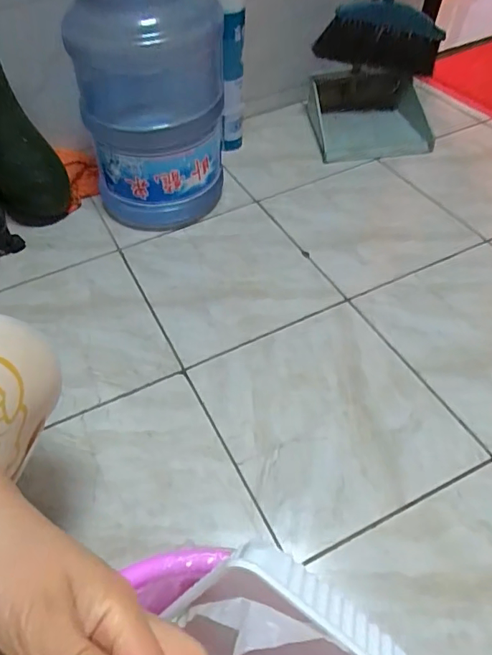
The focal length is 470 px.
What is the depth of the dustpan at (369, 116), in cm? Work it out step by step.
Endpoints: (307, 116), (426, 116)
Real size: about 27.5 cm
Apparent size = 426 - 307 = 119 px
Distance = focal length * real size / apparent size = 470 * 27.5 / 119 = 108.6 cm
